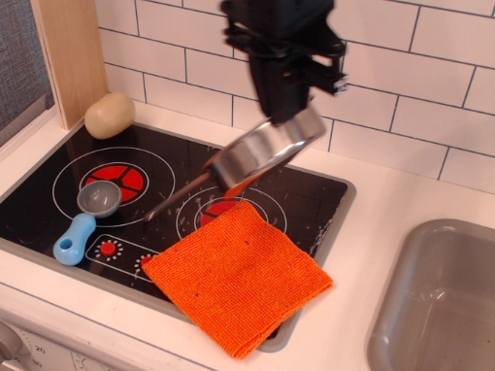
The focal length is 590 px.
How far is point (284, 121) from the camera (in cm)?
38.9
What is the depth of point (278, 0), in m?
0.324
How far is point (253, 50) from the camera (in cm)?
36.5
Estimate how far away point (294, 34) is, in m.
0.340
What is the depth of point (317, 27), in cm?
34.0
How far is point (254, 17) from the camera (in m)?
0.347
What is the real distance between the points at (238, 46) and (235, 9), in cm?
2.7
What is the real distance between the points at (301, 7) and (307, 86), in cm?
5.8
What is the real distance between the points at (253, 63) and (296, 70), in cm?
3.1
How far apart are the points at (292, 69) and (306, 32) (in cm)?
2.3
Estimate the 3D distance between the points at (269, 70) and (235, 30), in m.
0.038
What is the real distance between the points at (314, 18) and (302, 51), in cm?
2.0
